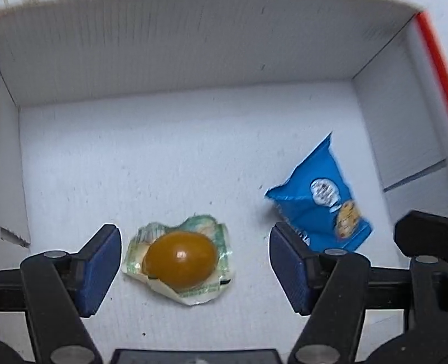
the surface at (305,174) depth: 270 mm
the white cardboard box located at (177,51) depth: 252 mm
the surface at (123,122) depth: 288 mm
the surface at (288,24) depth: 248 mm
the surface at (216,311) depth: 272 mm
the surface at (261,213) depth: 297 mm
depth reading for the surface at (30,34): 198 mm
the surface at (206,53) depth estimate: 263 mm
